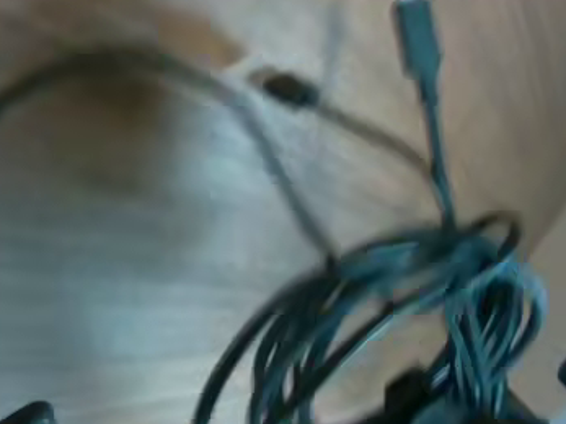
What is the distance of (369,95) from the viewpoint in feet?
0.925

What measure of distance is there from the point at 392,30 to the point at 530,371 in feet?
2.528

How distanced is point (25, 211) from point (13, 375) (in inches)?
2.93

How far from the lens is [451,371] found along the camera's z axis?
176mm

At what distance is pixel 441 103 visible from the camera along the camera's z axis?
34.6 cm

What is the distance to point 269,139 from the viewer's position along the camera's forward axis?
240 millimetres

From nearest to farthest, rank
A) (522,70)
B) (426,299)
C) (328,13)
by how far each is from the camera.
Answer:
(426,299)
(328,13)
(522,70)

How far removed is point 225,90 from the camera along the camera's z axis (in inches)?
8.12

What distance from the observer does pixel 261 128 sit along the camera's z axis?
0.232m

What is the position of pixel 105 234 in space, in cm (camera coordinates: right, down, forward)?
(-6.7, 0.8, 19.7)

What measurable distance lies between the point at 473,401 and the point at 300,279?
0.164 metres

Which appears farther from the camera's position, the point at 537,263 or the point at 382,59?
the point at 537,263

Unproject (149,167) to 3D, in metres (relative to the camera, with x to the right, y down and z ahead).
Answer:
(-0.050, -0.017, 0.197)

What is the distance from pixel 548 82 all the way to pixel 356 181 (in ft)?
0.880

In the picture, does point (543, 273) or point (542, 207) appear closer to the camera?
point (542, 207)

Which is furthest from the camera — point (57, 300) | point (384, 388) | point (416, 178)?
point (384, 388)

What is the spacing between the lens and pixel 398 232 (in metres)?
0.407

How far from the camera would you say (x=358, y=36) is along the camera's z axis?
24.9 centimetres

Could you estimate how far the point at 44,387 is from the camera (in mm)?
214

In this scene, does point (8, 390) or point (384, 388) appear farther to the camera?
point (384, 388)

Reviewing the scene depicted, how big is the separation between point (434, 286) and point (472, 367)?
36 millimetres

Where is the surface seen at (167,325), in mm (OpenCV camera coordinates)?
(-57, 55, 254)

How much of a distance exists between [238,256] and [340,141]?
0.081 m
